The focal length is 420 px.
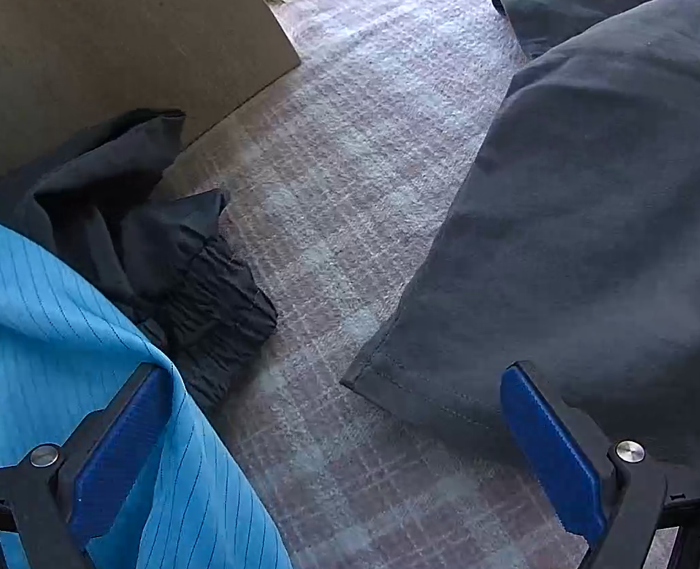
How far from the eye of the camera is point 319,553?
0.141 meters

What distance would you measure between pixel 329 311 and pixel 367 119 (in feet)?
0.335

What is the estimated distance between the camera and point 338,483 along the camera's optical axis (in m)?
0.150

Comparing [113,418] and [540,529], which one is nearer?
[113,418]

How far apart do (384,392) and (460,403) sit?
0.090ft

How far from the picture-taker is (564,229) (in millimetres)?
137

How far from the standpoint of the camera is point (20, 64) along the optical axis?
14.8cm

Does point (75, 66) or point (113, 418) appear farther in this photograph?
point (75, 66)

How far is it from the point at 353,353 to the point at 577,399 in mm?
87

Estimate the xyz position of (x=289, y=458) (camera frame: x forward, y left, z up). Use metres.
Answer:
(0.158, 0.024, -0.071)

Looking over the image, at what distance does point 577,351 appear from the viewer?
0.395 feet

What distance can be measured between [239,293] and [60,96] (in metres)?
0.159

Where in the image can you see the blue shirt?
(24, 362)

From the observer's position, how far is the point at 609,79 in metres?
0.140

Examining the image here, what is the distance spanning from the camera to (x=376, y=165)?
0.633ft

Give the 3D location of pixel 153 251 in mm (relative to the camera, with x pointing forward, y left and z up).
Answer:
(156, 79, 12)

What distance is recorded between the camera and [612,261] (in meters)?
0.126

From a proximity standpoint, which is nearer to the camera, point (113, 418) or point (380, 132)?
point (113, 418)
